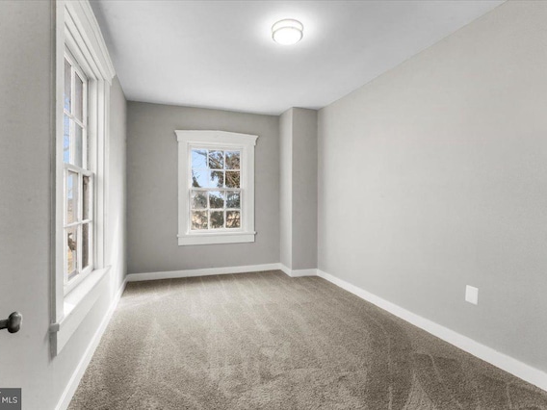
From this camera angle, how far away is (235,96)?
4015 millimetres

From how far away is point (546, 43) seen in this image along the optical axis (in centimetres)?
195

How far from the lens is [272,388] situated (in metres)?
1.85

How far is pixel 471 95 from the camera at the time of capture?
2396mm

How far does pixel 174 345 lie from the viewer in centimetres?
236

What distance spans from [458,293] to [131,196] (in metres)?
3.95

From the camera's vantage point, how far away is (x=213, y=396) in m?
1.76

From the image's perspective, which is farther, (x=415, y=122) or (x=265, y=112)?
(x=265, y=112)

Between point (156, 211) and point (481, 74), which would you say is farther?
point (156, 211)

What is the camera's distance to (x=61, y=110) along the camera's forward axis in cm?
152

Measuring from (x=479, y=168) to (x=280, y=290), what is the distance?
2495 mm

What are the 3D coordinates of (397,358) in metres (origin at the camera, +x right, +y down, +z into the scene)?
(0.90, 1.12, 2.22)

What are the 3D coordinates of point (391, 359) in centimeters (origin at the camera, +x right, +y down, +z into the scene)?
(85, 112, 221)

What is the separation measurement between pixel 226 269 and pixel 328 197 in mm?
1906

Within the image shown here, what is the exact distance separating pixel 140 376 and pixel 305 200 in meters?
3.20

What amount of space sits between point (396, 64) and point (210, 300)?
10.5ft

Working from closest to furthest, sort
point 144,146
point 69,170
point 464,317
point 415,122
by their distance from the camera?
point 69,170 → point 464,317 → point 415,122 → point 144,146

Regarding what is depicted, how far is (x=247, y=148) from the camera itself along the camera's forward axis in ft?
15.5

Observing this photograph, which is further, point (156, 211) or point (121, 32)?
point (156, 211)

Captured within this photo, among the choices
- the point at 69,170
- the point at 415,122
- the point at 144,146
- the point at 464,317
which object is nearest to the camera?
the point at 69,170

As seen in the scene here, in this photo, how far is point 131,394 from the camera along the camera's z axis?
176 cm

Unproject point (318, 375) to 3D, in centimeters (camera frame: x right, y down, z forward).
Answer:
(29, 113, 199)

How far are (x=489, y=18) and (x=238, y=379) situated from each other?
310 cm
